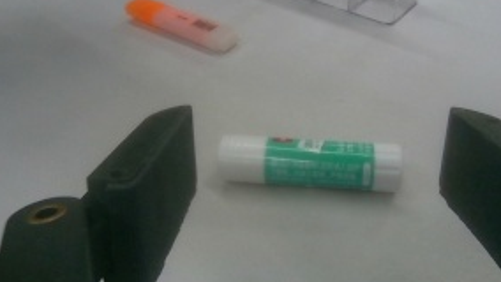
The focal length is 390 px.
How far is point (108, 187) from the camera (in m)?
0.06
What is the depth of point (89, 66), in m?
0.31
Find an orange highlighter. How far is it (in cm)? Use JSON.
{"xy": [152, 11], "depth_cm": 34.6}
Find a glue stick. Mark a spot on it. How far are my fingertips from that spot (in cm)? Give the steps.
Where the fingertips would meet: at (313, 126), depth ≈ 11.2 cm
Glue stick: at (360, 166), depth ≈ 19.5 cm
Ahead = object depth - fingertip depth = 19.5 - 11.2 = 8.3 cm
Right of the fingertips ≈ 3.0 cm
Down from the fingertips ≈ 2.5 cm
Straight-line distance = √(ahead² + right² + down²) = √(8.3² + 3.0² + 2.5²) = 9.2 cm
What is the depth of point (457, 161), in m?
0.09
